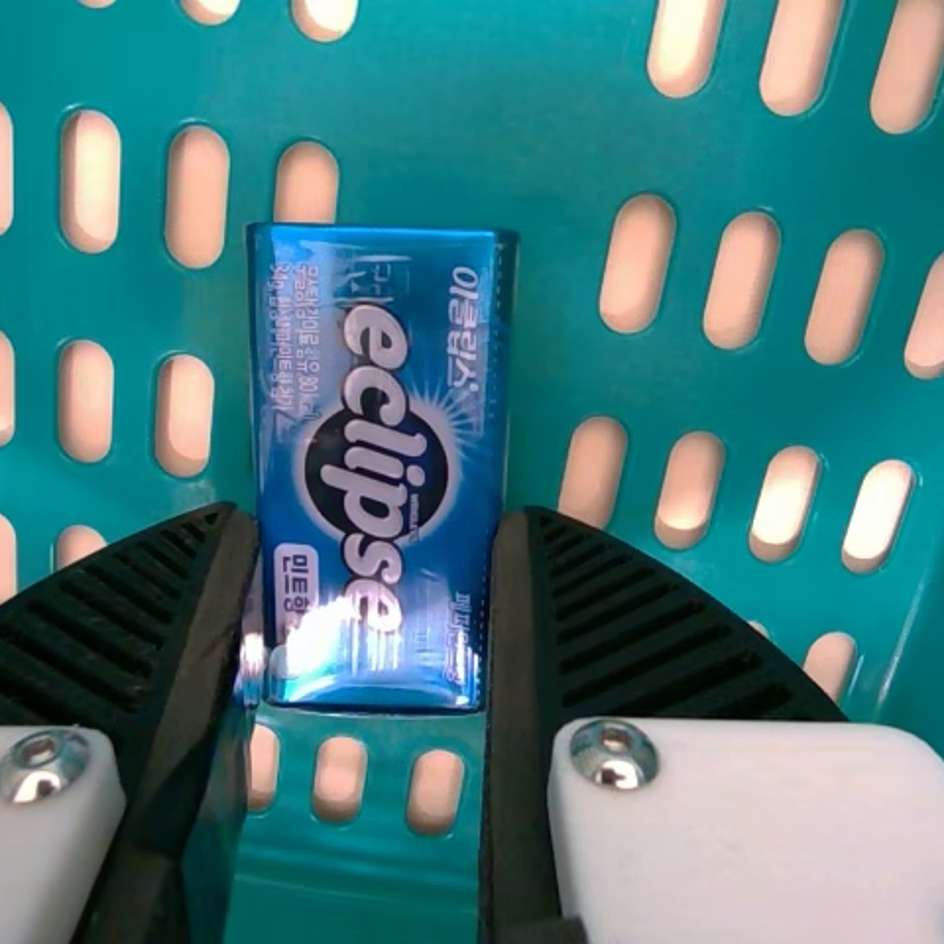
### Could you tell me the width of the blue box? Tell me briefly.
About 1.5 in, judging by the image.

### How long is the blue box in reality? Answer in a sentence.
I'd guess 2.9 in.

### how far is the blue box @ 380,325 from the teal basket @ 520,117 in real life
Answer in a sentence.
My estimate is 1.7 in.

